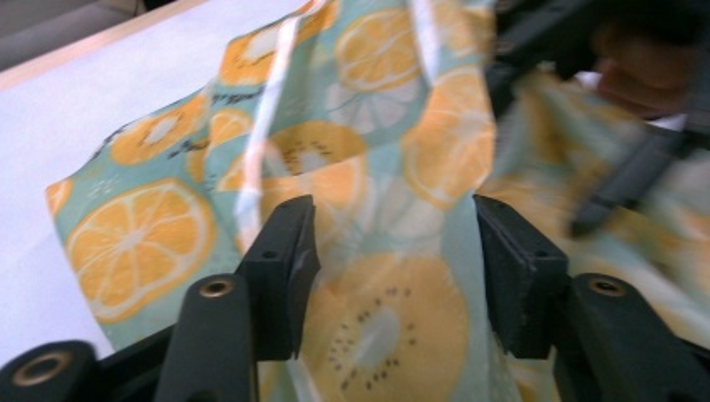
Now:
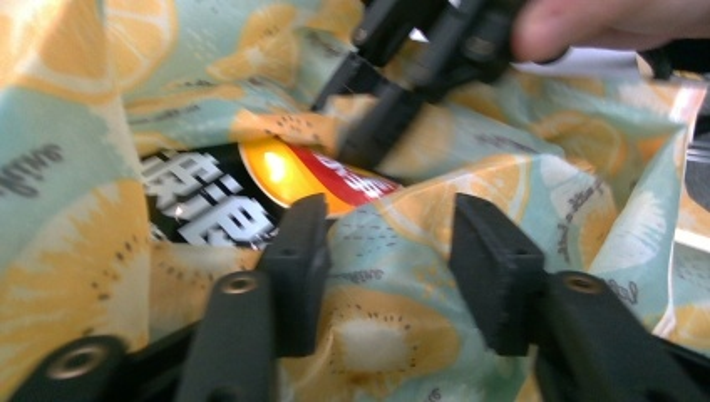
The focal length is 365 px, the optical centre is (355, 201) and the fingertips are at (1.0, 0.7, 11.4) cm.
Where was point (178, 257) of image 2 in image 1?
[396, 198]
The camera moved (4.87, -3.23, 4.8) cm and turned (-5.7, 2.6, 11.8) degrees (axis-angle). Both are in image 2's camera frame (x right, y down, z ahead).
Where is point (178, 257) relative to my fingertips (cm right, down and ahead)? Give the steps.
In image 1: (396, 198)
Lens distortion: small
Corrected for the turn = (396, 198) rotated by (5.7, -2.6, -11.8) degrees = (374, 155)
Shift in x = 374 - 178 = 196 px
Pixels from centre = 374 - 355 = 19 px
Depth = (focal length * move right - pixels from centre * move ahead) / shift = (365 * 4.87 - 19 * 4.8) / 196 = (1777.55 - 91.2) / 196 = 1686.35 / 196 = 8.6 cm
Right of the camera = (x - centre x) * depth / focal length = (178 - 355) * 8.6 / 365 = -4.2 cm
Down from the camera = (y - centre y) * depth / focal length = (257 - 201) * 8.6 / 365 = 1.3 cm
Offset = (right, down, depth) - fingertips = (-4.2, 1.3, 8.6) - (1.0, 0.7, 11.4) = (-5.2, 0.6, -2.8) cm
Between the fingers? no
